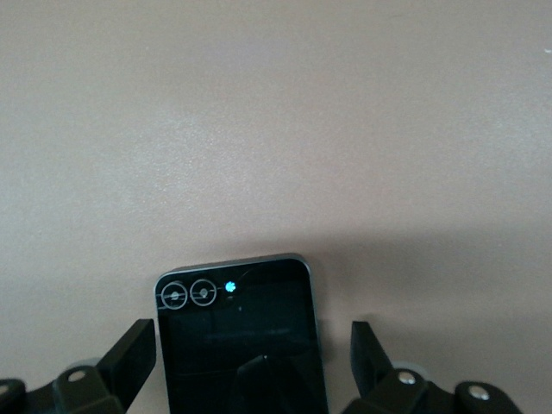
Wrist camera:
**alignment move for the small black phone at <242, 341> in meters?**
0.006 metres left and 0.002 metres down.

**What's the z-distance of the small black phone at <242, 341> from the camera in meters?**
I'd say 0.158 metres.

